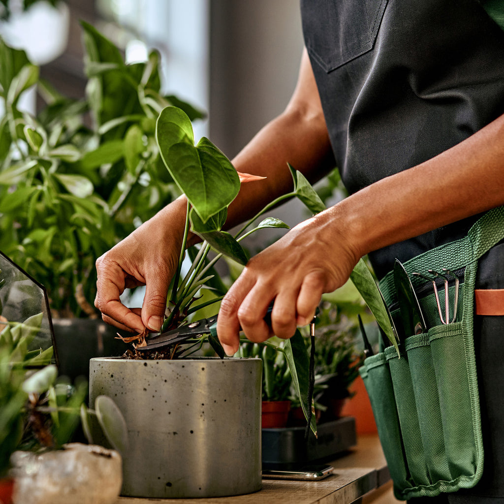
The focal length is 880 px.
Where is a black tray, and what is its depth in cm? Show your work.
Position in the image: (308, 448)
Edges: (262, 453), (355, 432)
Span in pixels = √((355 - 262)² + (453 - 432)²) = 95 px
Actual span ≈ 10.8 cm
Depth = focal length · actual span / span in pixels = 880 · 10.8 / 95 = 100.0 cm
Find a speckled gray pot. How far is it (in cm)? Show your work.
Position in the image: (186, 424)
Edges: (90, 369), (260, 466)
Span in pixels = √((260 - 90)² + (466 - 369)²) = 196 px
Actual span ≈ 17.5 cm
Depth = focal length · actual span / span in pixels = 880 · 17.5 / 196 = 78.6 cm
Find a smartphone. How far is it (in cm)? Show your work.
Position in the image: (299, 473)
Edges: (263, 475), (332, 471)
Span in pixels = √((332 - 263)² + (475 - 471)²) = 69 px
Actual span ≈ 7.2 cm
Depth = focal length · actual span / span in pixels = 880 · 7.2 / 69 = 91.8 cm
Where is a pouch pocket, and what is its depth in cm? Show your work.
Position in the image: (426, 413)
Edges: (421, 334), (434, 494)
Span in pixels = √((434 - 421)² + (494 - 334)²) = 161 px
Actual span ≈ 16.2 cm
Depth = focal length · actual span / span in pixels = 880 · 16.2 / 161 = 88.5 cm
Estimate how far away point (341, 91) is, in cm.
103.2
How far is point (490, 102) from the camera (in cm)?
86.4
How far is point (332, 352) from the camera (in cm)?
128.9
